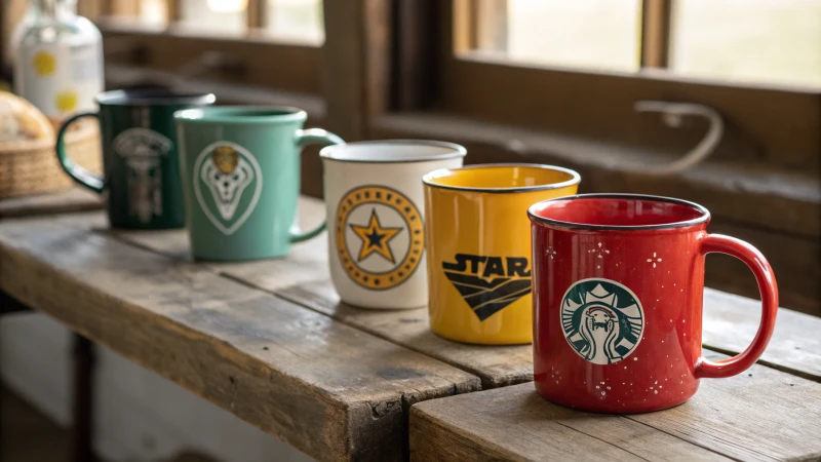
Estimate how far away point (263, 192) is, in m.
1.323
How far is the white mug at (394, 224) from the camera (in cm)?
119.6
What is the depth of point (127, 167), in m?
1.437
